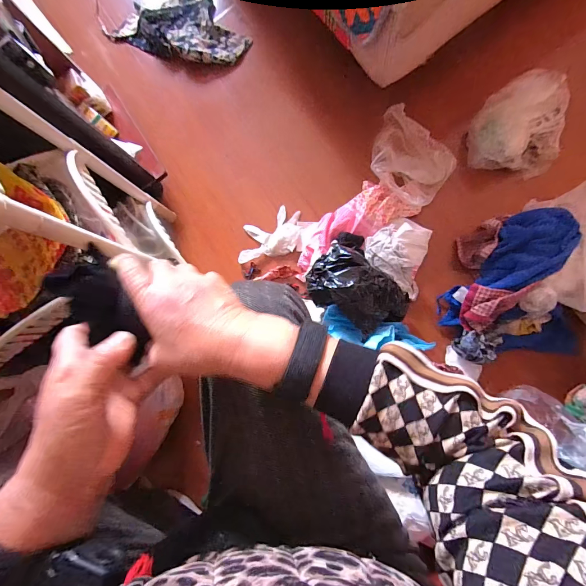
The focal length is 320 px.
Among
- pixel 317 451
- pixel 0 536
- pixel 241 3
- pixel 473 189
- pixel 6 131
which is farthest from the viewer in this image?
pixel 241 3

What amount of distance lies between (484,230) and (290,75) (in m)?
0.605

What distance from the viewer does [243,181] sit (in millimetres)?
835

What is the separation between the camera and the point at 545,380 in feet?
2.234

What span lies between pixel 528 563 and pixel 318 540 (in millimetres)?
221

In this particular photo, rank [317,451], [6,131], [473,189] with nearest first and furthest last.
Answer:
[317,451] → [6,131] → [473,189]

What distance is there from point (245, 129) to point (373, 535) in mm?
868

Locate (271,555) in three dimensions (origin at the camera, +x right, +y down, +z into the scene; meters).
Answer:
(-0.015, 0.181, 0.210)

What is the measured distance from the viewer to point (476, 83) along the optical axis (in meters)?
1.374

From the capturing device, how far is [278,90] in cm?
84.8

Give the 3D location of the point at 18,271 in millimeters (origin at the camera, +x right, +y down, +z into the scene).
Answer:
(-411, -30, 492)

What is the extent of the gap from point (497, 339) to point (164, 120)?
3.062 feet

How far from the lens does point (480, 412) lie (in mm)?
225

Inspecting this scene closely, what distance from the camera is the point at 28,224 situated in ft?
1.024

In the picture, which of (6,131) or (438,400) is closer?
(438,400)

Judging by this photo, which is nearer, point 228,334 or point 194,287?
point 228,334

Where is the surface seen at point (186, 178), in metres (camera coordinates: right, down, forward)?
(-0.264, -0.282, 0.828)

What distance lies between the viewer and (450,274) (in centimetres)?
74.7

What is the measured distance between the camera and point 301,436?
1.118 feet

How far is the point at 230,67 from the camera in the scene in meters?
0.861

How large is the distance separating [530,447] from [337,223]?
623mm

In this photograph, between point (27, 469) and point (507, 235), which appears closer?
point (27, 469)

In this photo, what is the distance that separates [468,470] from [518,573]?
5.9cm
